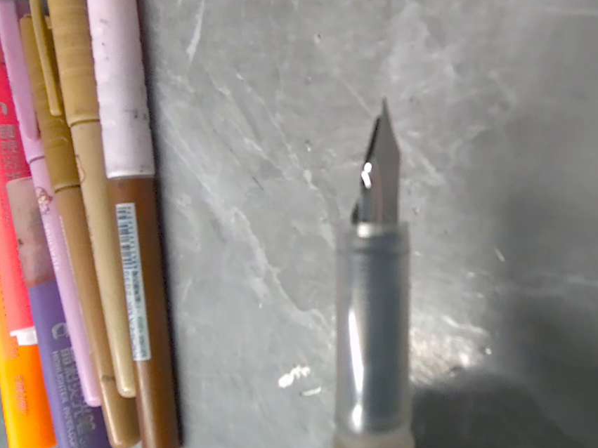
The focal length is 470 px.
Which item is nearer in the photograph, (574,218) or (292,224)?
(574,218)

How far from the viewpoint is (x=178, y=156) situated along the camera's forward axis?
14.5cm

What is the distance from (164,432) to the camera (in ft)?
0.485

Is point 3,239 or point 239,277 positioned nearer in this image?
point 239,277

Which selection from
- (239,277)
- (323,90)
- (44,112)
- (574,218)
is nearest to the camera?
(574,218)

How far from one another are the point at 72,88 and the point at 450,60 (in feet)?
0.389

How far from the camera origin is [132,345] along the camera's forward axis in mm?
148

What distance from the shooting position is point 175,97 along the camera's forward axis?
14.3cm

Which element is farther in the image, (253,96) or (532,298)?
(253,96)

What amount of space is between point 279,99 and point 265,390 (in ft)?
0.232

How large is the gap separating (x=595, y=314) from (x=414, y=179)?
0.132 ft

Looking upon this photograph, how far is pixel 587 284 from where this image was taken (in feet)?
0.249

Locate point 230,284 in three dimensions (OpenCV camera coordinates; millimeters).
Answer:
(-17, 15, 134)

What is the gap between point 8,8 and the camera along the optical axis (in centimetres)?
17.6

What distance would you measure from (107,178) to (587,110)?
0.133m

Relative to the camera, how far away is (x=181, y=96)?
5.56 inches

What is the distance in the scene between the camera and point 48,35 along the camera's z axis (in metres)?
0.161

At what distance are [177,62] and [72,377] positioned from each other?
106 mm

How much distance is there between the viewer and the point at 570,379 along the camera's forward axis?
79 millimetres

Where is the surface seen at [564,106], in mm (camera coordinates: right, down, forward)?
(46, -19, 76)

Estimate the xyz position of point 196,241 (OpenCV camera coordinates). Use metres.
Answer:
(-0.028, 0.004, 0.142)

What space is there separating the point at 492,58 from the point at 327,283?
0.191 feet

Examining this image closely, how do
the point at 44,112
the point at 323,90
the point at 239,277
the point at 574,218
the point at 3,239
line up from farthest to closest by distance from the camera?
the point at 3,239, the point at 44,112, the point at 239,277, the point at 323,90, the point at 574,218
